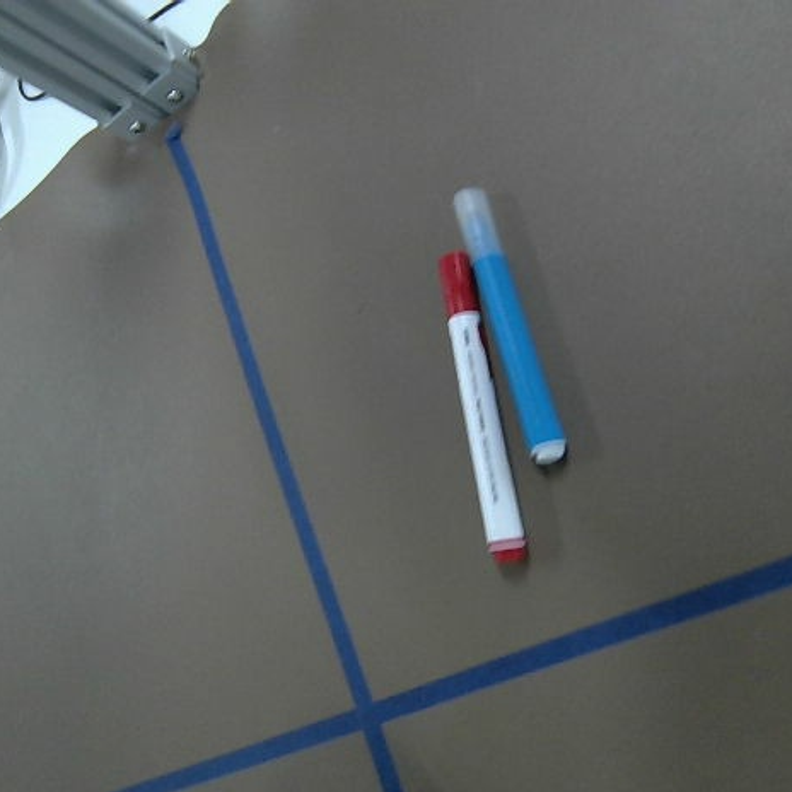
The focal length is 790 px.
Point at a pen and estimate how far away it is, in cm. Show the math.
Pixel: (499, 507)
Edges: (449, 255), (510, 561)
Span in pixels = √((510 - 449)² + (561 - 255)²) = 312 px
Real span ≈ 14.2 cm
Depth = focal length × real span / span in pixels = 790 × 14.2 / 312 = 36.0 cm
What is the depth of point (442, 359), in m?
0.374
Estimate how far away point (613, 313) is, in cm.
33.5
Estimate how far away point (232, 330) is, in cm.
44.2
